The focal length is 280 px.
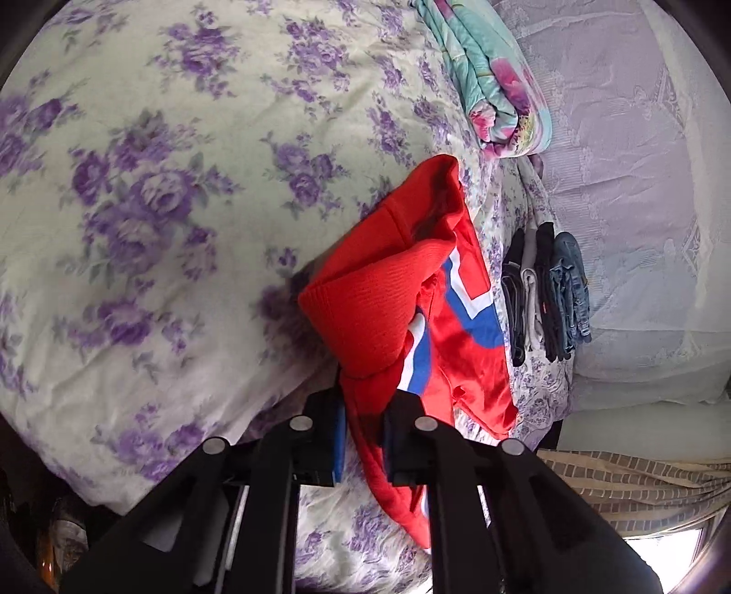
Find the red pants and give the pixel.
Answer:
(402, 293)

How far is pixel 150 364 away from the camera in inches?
3.47

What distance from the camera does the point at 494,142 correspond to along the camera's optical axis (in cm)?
36.6

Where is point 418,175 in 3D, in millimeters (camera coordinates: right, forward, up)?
(47, 211, 103)

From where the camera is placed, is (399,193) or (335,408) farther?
(399,193)

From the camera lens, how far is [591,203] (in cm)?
57.4

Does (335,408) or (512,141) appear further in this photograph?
(512,141)

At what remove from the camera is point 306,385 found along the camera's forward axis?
0.15 metres

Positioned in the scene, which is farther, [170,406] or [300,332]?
[300,332]

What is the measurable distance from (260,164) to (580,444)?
1.36 metres

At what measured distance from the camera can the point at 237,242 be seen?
0.384 feet

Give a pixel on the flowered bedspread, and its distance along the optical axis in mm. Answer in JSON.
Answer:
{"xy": [137, 183], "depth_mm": 78}

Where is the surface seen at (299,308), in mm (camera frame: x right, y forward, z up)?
(-33, 144, -4)

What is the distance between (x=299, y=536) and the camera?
150 mm

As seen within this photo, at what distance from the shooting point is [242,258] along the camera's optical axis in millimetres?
119

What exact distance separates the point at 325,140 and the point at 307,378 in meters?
0.14

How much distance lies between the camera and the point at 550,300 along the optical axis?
1.470 ft

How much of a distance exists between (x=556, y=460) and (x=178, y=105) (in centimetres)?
115.7

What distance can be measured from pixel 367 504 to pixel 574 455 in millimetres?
924
